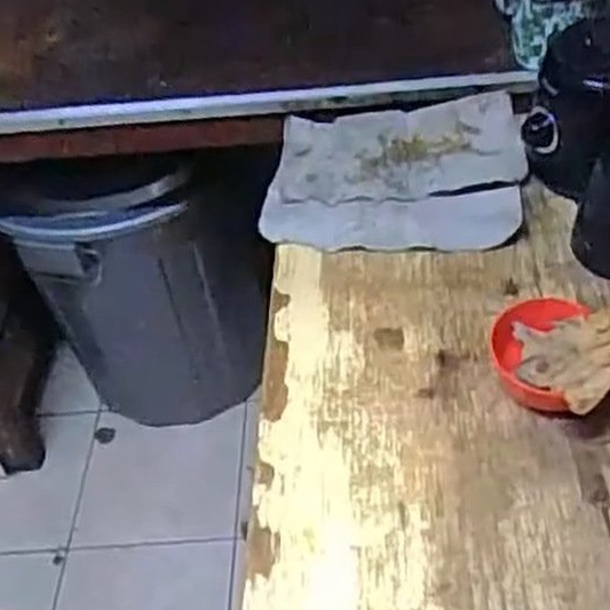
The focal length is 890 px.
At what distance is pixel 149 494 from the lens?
168.7cm

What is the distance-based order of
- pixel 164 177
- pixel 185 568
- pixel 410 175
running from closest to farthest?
pixel 410 175
pixel 164 177
pixel 185 568

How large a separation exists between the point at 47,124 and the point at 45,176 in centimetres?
29.6

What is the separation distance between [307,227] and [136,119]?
1.073 feet

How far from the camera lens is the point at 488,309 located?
0.862 meters

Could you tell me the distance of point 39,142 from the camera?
1.191 m

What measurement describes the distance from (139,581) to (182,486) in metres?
0.197

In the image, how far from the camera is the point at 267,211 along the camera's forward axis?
1.000 m

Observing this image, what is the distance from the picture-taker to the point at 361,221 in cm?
97.0

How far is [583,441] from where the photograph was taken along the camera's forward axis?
30.04 inches

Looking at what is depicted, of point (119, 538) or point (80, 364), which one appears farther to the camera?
point (80, 364)

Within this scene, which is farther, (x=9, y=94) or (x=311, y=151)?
(x=9, y=94)

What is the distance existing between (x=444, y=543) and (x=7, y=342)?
4.319ft

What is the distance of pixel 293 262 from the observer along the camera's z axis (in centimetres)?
94.5

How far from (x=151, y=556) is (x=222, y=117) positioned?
82.6cm

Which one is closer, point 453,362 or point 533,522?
point 533,522

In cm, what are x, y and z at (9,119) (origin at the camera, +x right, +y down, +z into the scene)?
(-38.2, -24.2, 116.9)

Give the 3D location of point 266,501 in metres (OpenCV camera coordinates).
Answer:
(-0.032, 0.165, 0.755)

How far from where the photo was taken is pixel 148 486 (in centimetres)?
170.8

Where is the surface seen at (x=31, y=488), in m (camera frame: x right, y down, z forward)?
(-0.525, 0.352, 1.763)

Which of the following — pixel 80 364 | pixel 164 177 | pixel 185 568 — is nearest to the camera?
pixel 164 177

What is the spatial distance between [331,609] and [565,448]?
0.243 meters

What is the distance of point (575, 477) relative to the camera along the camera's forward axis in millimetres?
730
